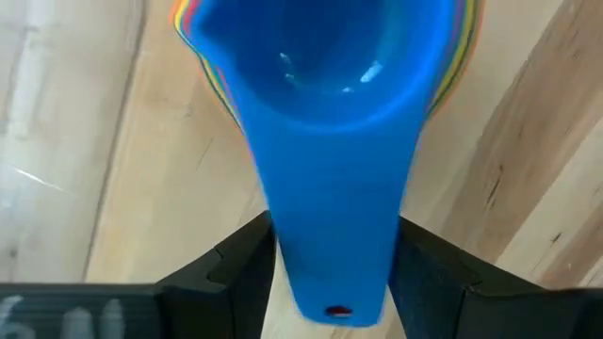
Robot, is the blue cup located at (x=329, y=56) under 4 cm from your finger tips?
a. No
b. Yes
a
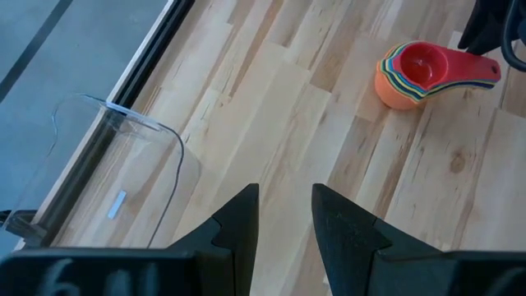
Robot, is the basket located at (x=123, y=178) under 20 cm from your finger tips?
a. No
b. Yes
a
